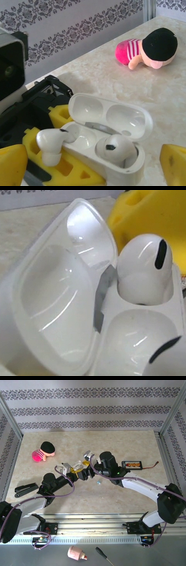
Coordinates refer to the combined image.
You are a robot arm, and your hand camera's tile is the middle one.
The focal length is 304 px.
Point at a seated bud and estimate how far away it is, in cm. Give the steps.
Pixel: (142, 267)
Opposite edges: (117, 269), (171, 269)
Size in pixels = 171 - 117 = 54 px
Actual size ~ 1.5 cm
Distance from the camera = focal length * actual size / size in pixels = 304 * 1.5 / 54 = 8.4 cm
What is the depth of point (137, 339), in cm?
6.5
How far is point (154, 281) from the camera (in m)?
0.078
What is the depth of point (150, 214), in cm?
11.7
